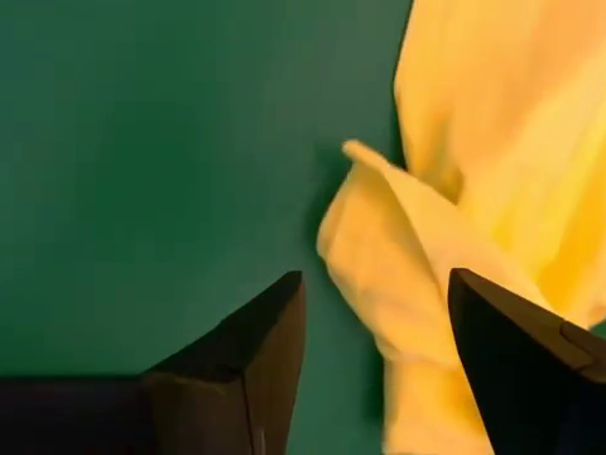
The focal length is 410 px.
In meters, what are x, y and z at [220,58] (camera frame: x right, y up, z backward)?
(-0.031, 0.064, -0.157)

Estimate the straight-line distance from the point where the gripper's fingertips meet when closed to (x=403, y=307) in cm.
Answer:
6.8

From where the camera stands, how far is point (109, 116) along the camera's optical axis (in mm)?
150

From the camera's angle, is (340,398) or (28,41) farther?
(340,398)

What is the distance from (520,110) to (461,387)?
13.0 centimetres

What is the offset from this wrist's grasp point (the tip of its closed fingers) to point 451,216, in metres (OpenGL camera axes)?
(0.039, 0.023, -0.049)

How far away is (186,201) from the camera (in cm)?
16.4

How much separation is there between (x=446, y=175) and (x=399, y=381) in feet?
0.315

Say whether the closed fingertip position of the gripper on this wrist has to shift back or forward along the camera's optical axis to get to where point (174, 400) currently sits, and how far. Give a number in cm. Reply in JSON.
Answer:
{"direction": "back", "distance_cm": 6.9}

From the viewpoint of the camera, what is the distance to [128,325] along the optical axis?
0.539 ft

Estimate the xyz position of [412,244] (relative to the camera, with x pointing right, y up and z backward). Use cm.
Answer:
(4.5, -0.7, -16.6)

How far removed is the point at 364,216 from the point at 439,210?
3.1 cm

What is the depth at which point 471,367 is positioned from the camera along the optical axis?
8.8 centimetres

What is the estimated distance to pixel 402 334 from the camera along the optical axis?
0.562 feet

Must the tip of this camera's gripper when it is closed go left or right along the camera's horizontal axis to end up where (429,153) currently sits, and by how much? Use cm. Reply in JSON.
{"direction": "right", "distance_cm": 3.6}

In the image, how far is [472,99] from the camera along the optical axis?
0.174m

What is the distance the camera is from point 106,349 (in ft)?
0.536

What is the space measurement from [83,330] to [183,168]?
7.1 cm

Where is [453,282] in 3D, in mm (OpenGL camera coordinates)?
(37, -13, -97)

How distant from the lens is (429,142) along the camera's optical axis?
0.176m

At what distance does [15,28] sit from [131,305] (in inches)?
3.97

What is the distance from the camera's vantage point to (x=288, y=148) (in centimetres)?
17.0

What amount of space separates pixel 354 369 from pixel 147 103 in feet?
0.486
